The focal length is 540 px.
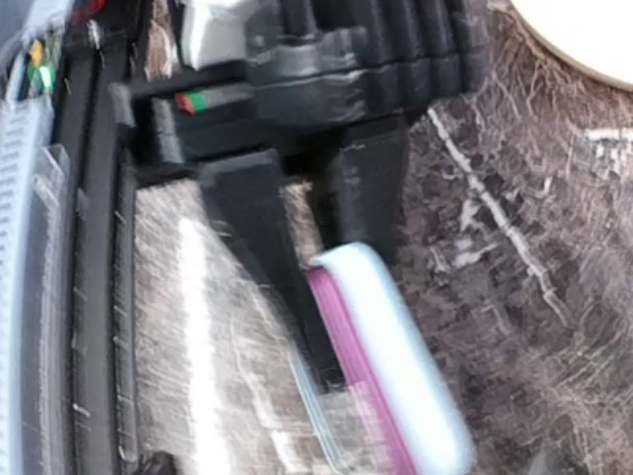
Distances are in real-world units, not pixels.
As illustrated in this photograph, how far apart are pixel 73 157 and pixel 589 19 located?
0.400 meters

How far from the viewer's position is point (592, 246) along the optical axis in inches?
11.47

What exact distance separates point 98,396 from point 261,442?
100 mm

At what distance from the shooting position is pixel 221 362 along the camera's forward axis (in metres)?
0.290

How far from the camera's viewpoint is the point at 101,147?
1.176 ft

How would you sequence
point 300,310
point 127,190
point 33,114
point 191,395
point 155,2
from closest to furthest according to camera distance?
point 300,310
point 191,395
point 127,190
point 33,114
point 155,2

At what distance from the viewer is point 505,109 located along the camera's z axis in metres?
0.337

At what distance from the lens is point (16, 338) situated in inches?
12.04

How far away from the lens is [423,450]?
127mm

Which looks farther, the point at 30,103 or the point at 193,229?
the point at 30,103

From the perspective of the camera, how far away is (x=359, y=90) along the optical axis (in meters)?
0.123

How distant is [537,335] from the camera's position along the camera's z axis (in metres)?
0.276

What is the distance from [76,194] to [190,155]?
0.811 feet

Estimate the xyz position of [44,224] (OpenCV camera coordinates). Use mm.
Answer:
(-184, -7, 337)

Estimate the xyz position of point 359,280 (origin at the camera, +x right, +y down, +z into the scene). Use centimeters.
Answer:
(1.1, 1.1, 14.0)

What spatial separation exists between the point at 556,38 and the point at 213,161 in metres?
0.297

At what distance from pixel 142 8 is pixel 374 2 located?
36.0 centimetres

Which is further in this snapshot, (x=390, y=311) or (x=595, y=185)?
(x=595, y=185)

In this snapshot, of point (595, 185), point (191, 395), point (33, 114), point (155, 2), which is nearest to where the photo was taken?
point (191, 395)

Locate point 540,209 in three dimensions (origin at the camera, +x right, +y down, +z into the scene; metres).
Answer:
(0.134, -0.016, 0.305)

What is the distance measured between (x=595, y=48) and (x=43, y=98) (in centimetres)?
42.8

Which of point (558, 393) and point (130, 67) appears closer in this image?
point (558, 393)

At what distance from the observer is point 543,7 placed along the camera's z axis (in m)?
0.365
